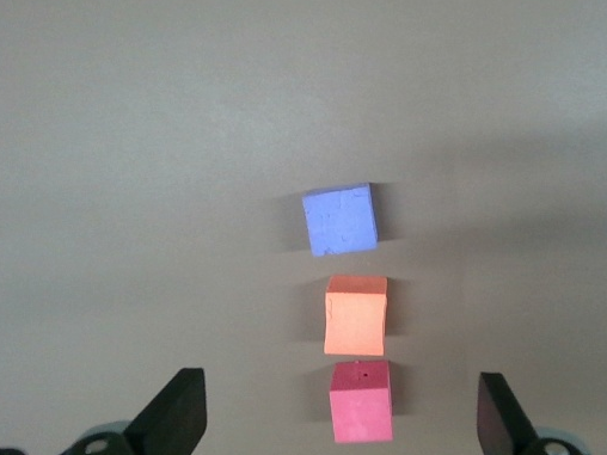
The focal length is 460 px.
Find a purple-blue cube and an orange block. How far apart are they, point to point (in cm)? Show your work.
Purple-blue cube: pixel (339, 213), depth ≈ 43.2 cm
Orange block: pixel (356, 299), depth ≈ 44.8 cm
Gap across the image ≈ 8.4 cm
Depth gap = 44.8 - 43.2 = 1.6 cm
Distance = sqrt(gap across the image^2 + depth gap^2) = sqrt(8.4^2 + 1.6^2) = 8.6 cm
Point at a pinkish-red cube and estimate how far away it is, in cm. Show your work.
Location: (361, 397)
Opposite edges: (331, 403), (390, 400)
Apparent size = sqrt((390 - 331)^2 + (403 - 400)^2) = 59 px
Actual size ≈ 5.9 cm
Depth = focal length * actual size / apparent size = 460 * 5.9 / 59 = 46.0 cm
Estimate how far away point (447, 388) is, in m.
0.527
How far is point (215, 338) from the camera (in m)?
0.523
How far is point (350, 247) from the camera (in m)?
0.439
